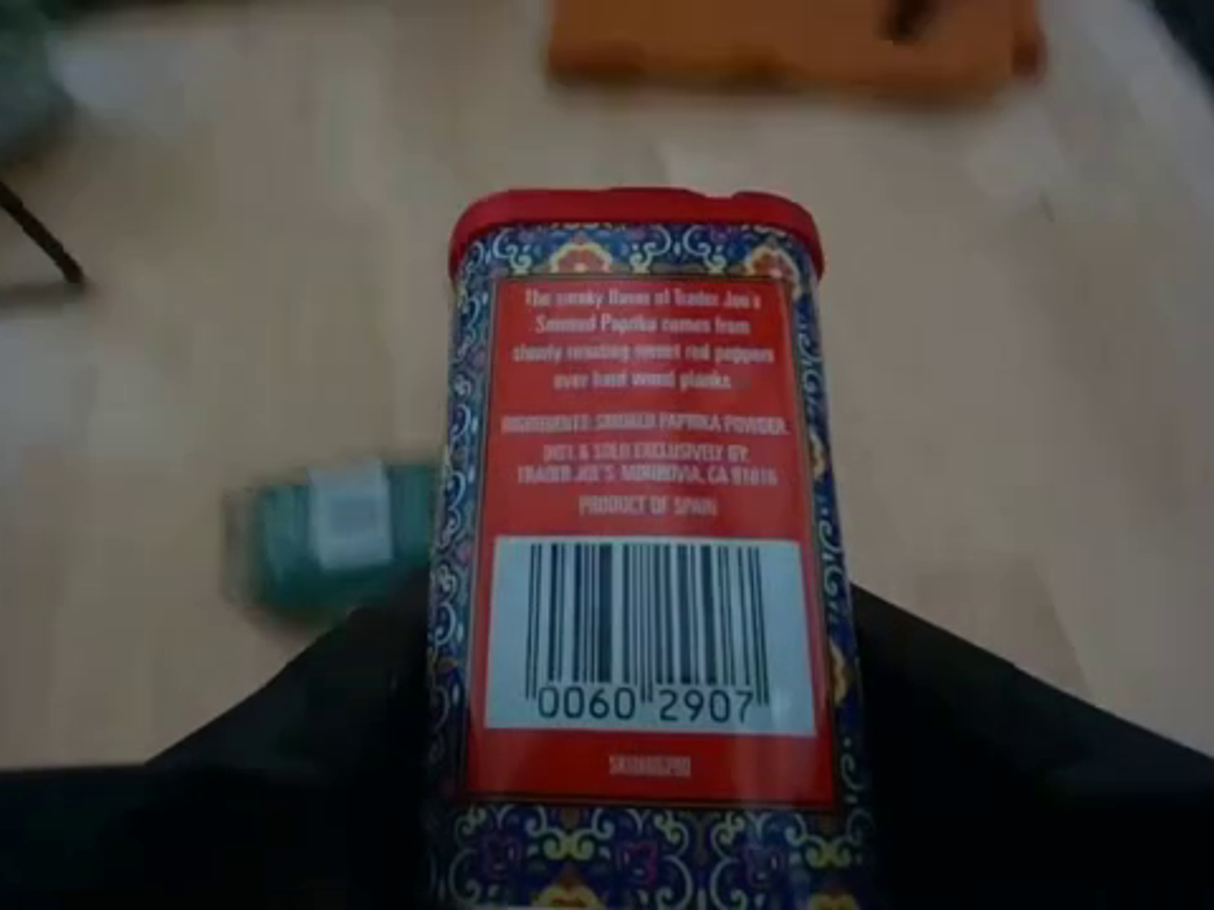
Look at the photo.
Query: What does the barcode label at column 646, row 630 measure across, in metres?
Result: 0.018
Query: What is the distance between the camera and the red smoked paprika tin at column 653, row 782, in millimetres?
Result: 72
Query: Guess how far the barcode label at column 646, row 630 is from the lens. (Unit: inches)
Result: 3.0
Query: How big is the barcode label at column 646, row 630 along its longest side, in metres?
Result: 0.030
